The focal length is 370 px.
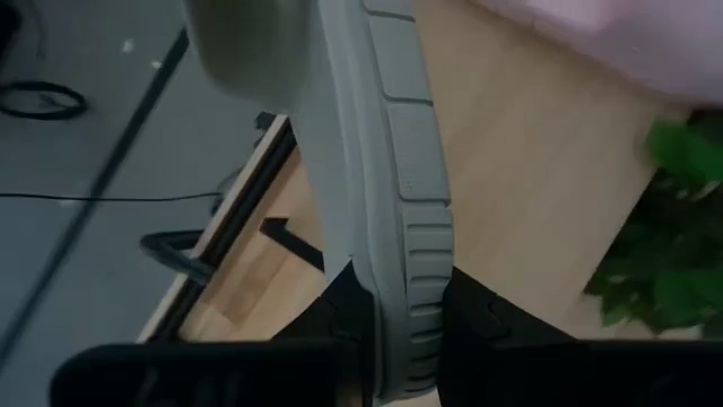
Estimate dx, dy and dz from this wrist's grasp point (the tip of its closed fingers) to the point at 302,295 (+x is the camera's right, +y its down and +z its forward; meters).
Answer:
(-0.082, 0.084, 0.317)

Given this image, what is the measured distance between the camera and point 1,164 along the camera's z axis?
1.640 m

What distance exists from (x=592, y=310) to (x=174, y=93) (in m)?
1.588

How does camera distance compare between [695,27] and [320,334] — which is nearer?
[320,334]

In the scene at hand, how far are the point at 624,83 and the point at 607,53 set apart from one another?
0.031 metres

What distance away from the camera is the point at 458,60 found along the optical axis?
25.5 centimetres

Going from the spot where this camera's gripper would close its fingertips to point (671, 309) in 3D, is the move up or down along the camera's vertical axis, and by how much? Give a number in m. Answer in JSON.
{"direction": "down", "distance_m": 0.045}

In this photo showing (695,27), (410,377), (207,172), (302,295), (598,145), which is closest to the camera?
(410,377)

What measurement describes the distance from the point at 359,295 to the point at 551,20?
229 mm

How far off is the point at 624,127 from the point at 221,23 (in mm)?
239

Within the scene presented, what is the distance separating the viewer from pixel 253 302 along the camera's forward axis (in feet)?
1.447

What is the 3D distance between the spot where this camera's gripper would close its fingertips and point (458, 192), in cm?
15.5

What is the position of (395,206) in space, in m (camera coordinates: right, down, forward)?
(0.007, 0.000, 0.083)

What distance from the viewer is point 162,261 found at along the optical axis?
0.421 metres

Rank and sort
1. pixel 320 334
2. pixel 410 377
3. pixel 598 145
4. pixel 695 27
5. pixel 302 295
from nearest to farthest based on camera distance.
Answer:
pixel 320 334, pixel 410 377, pixel 695 27, pixel 598 145, pixel 302 295

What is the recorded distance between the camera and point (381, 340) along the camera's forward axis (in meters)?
0.080

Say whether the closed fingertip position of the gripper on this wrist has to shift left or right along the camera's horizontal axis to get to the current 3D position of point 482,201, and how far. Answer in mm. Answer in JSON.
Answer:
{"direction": "right", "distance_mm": 70}

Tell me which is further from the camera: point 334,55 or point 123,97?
point 123,97

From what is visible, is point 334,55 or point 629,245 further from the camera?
point 629,245

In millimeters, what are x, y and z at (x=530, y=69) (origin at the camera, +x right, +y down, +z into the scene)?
(112, -92, 244)

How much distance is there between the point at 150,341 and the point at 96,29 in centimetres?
169.6

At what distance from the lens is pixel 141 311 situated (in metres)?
1.459

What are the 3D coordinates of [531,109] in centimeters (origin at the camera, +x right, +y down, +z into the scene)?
(11.2, -6.5, 24.3)

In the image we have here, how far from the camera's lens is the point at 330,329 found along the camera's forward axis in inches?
2.43

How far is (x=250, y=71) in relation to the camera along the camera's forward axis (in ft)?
0.543

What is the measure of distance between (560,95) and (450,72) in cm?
7.4

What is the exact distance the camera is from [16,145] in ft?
5.335
